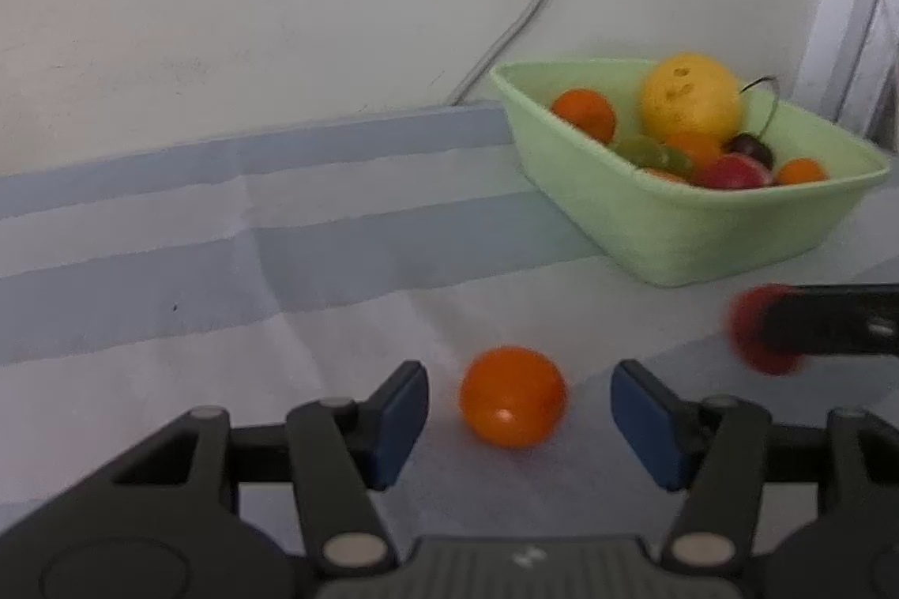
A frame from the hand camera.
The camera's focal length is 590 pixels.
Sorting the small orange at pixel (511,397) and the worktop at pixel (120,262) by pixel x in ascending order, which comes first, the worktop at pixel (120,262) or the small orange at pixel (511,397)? the worktop
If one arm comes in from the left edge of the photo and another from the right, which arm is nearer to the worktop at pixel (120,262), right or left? left
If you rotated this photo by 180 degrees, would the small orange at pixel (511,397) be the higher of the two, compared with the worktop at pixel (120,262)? yes
